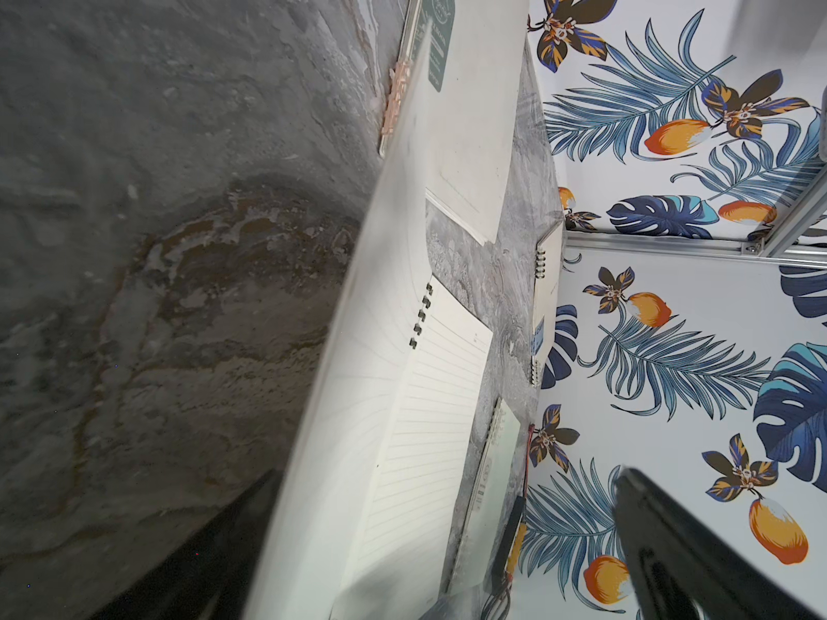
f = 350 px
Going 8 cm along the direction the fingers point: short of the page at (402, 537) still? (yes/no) yes
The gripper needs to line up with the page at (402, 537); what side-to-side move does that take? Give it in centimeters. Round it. 4 cm left
